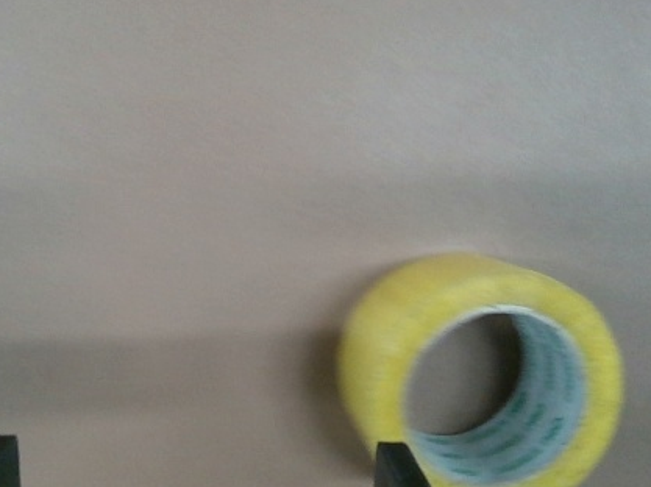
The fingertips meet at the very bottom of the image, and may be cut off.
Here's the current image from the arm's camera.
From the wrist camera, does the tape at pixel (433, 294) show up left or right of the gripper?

Right.

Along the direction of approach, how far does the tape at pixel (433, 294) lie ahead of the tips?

7.8 cm.

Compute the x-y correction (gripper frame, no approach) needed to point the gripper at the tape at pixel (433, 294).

Right: 8.8 cm, then up: 3.6 cm.

